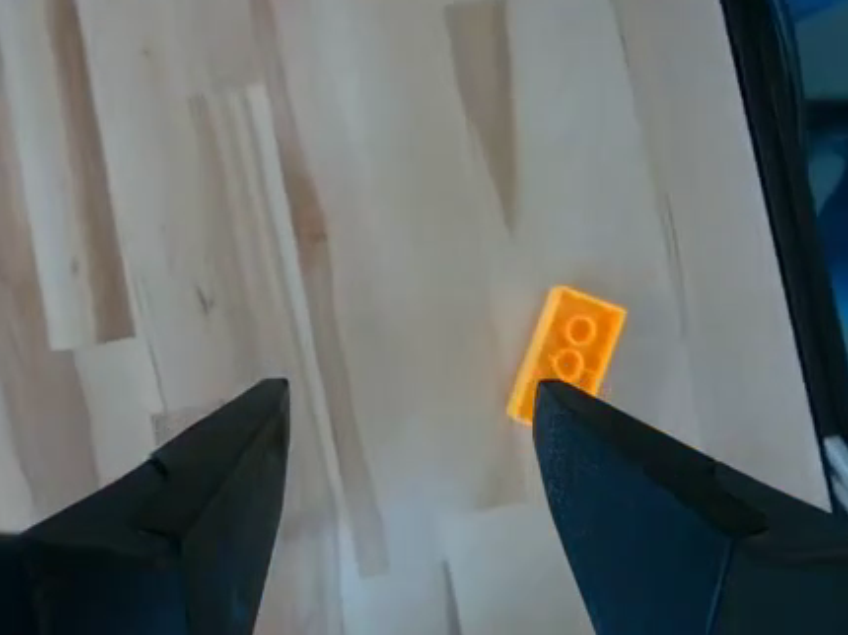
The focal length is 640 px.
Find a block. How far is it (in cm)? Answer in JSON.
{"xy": [580, 322], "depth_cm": 29.0}
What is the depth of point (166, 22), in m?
0.32
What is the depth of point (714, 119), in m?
0.31
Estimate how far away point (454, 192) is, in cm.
31.3
